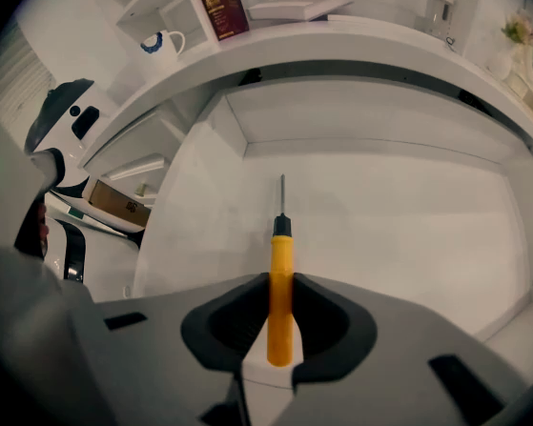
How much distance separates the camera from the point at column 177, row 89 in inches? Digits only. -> 2.8
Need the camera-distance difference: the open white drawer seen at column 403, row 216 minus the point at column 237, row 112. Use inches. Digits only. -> -1.4
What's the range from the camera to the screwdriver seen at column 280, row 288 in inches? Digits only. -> 4.0
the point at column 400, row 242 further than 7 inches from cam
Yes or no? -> No
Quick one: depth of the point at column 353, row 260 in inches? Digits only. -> 4.5
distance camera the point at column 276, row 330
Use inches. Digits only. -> 3.6
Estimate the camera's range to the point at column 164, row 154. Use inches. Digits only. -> 6.3
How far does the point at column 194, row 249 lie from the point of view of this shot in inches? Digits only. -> 4.6
